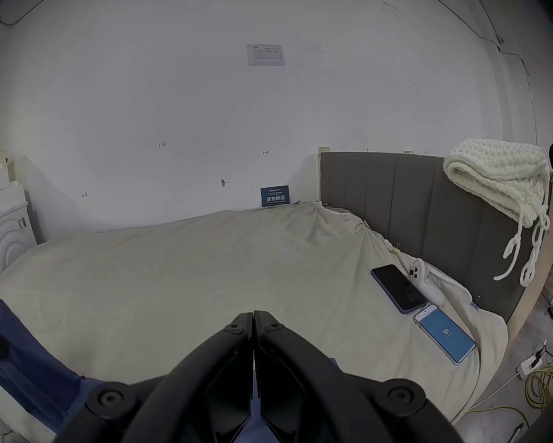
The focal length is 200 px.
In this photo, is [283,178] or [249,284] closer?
[249,284]

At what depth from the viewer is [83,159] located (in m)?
0.881

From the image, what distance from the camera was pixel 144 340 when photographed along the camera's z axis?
12.22 inches

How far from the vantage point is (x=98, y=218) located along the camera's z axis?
101.6 cm

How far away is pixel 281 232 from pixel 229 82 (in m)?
0.925

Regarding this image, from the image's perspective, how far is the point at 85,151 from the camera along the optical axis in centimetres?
87.1

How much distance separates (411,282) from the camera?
433 millimetres

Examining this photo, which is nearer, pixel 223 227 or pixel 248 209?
pixel 223 227

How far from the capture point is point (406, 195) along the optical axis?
1.750 ft

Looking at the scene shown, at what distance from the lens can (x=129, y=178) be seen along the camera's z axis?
101.2 centimetres

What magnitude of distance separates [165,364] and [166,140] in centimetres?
113.1

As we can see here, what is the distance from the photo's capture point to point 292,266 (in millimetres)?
567

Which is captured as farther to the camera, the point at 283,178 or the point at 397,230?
the point at 283,178

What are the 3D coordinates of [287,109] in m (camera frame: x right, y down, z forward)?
(0.076, -0.672, 1.121)

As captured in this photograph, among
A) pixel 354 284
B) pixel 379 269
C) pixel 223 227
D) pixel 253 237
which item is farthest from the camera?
pixel 223 227

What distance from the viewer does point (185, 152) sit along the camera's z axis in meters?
1.062

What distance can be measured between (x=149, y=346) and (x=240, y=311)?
21.0 cm

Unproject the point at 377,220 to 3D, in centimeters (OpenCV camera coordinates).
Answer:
(36.9, -0.4, 69.3)

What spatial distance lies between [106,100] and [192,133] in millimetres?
648

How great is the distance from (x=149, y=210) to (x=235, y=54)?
109.7 cm

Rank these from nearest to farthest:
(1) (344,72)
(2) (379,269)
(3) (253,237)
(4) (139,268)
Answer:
(2) (379,269) → (4) (139,268) → (3) (253,237) → (1) (344,72)

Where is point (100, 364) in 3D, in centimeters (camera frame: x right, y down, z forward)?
(-33.3, 27.9, 22.7)

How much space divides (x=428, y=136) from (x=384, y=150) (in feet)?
1.958
